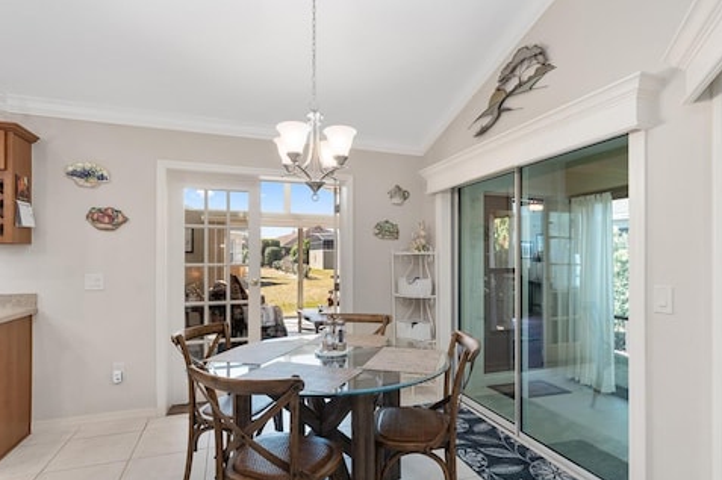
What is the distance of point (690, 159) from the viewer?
177cm

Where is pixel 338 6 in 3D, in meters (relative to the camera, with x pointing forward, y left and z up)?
(2.64, 0.14, 1.47)

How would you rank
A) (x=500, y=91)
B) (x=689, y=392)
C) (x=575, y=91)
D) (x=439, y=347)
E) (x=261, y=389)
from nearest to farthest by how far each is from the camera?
(x=261, y=389), (x=689, y=392), (x=575, y=91), (x=500, y=91), (x=439, y=347)

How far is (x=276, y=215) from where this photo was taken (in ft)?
23.2

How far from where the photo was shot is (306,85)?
10.9 ft

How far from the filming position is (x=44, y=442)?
9.71 ft

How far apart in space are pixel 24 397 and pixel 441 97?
156 inches

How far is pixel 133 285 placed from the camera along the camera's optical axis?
3.39 metres

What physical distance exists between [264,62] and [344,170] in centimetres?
120

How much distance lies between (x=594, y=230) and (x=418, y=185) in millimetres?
1998

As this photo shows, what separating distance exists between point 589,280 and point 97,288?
3.58 meters

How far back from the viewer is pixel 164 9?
2.59 metres

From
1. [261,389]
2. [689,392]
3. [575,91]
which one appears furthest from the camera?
[575,91]

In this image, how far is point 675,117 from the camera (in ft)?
6.03

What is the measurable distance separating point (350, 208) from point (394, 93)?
110 centimetres

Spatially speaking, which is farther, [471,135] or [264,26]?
[471,135]

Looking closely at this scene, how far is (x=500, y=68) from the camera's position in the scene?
3088 millimetres

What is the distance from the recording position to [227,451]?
174cm

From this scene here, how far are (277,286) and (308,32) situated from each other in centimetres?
537

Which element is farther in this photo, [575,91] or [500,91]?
[500,91]

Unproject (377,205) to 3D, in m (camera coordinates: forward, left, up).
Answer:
(4.06, -0.17, 0.34)

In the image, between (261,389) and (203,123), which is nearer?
(261,389)

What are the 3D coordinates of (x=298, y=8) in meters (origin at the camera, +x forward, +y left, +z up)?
(2.64, 0.38, 1.45)
